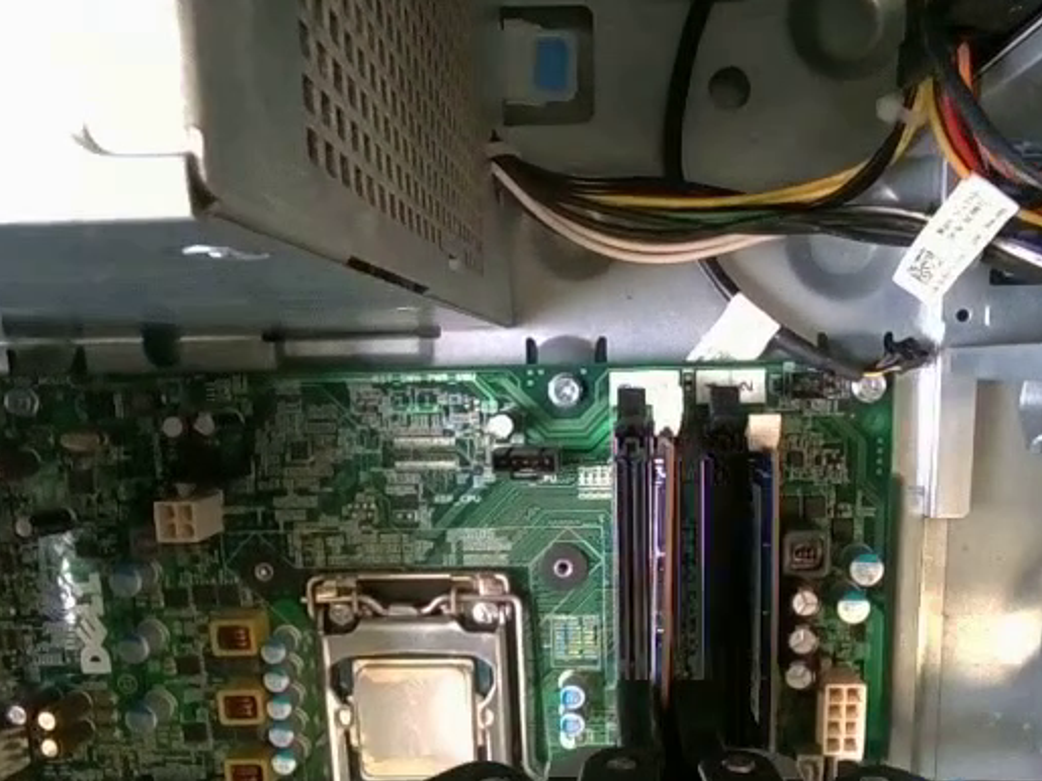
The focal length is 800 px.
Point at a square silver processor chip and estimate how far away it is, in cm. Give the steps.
Pixel: (413, 703)
Edges: (355, 720), (476, 720)
Apparent size = 476 - 355 = 121 px
True size ≈ 3.1 cm
Distance from the camera = focal length * true size / apparent size = 800 * 3.1 / 121 = 20.5 cm
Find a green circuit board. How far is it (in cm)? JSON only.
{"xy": [346, 474], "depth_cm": 19.6}
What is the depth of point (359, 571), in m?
0.20
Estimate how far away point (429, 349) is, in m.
0.20
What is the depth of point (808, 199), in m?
0.18
